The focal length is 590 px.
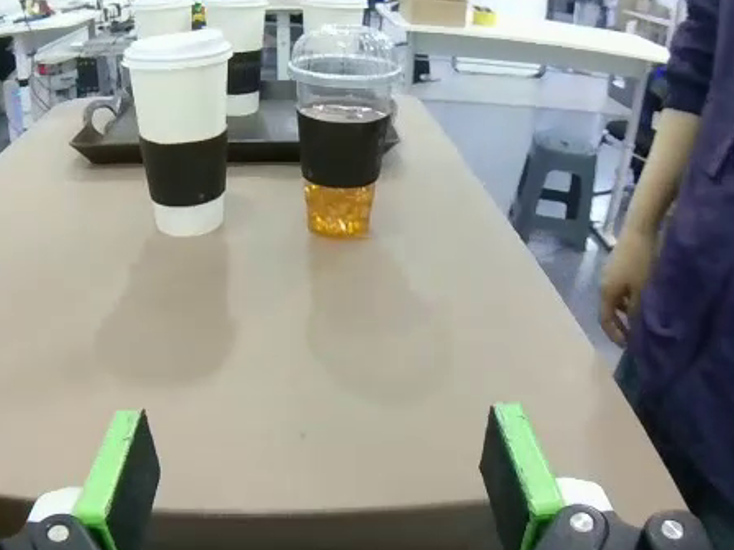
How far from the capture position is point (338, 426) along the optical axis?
1.075ft

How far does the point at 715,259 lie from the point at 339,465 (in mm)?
341

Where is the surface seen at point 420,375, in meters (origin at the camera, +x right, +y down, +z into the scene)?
(0.034, 0.063, 0.370)

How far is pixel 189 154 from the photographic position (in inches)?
18.13

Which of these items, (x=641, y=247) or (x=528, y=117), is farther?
(x=528, y=117)

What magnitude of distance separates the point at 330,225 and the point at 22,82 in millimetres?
2330

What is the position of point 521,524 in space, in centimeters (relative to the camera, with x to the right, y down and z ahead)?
(3.0, 4.8, 10.6)

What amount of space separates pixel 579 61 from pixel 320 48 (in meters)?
1.752

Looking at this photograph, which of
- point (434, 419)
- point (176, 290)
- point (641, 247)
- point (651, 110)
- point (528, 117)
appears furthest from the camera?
point (528, 117)

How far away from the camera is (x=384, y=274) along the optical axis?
0.471 m

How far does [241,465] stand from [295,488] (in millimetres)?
32

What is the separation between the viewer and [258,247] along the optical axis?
0.495 m

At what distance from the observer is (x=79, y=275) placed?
1.434ft

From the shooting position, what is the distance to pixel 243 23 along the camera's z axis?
28.05 inches

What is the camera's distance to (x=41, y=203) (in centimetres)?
54.4

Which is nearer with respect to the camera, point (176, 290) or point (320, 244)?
point (176, 290)

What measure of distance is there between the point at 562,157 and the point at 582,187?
156 mm

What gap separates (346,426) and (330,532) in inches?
3.51

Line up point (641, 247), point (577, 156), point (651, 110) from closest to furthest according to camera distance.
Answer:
point (641, 247) → point (577, 156) → point (651, 110)

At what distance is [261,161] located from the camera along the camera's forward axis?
2.159 ft

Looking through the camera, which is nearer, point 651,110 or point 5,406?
point 5,406

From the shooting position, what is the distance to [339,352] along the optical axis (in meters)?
0.385

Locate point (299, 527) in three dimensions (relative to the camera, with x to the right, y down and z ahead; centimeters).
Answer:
(-2.8, 11.0, 24.1)
